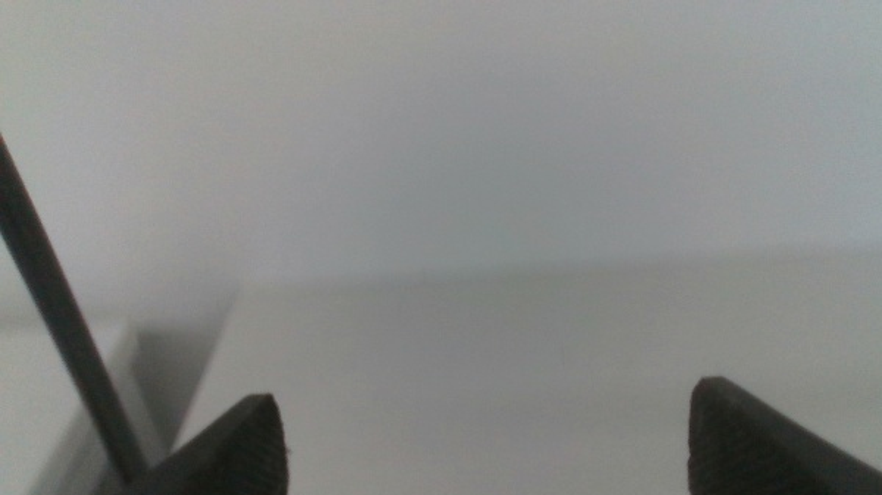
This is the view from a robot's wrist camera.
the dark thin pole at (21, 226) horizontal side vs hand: Left
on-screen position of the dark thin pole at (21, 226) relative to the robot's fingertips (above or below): Above
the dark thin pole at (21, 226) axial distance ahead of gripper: 9 in
